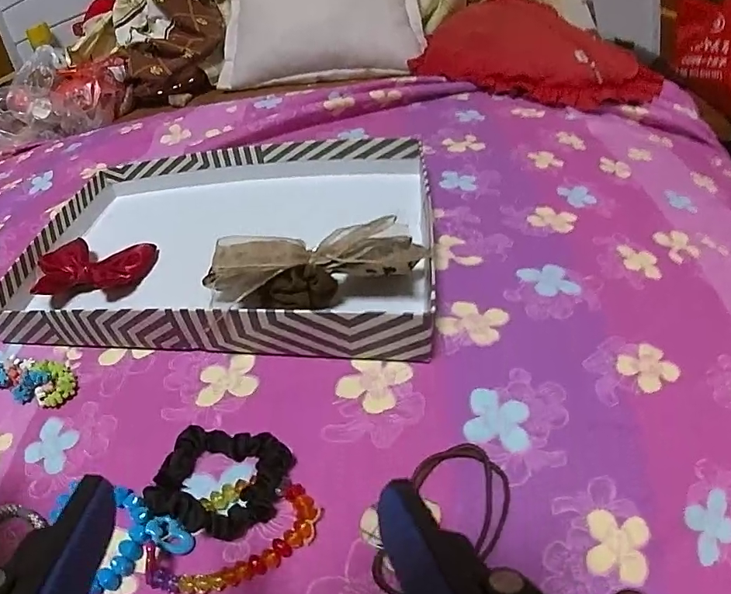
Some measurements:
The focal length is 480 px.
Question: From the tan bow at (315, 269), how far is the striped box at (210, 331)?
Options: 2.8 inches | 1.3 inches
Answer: 2.8 inches

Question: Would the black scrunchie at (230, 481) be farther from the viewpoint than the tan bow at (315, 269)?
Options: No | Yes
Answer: No

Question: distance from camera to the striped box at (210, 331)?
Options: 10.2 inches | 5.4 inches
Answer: 10.2 inches

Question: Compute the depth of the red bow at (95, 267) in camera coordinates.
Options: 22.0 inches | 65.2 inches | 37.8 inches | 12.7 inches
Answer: 12.7 inches

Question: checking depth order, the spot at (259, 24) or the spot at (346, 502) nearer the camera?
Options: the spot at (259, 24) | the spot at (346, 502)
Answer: the spot at (346, 502)

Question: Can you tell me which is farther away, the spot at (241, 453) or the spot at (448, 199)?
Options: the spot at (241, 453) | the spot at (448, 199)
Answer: the spot at (448, 199)

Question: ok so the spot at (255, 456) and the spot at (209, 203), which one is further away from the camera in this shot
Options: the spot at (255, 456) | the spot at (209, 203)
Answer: the spot at (209, 203)

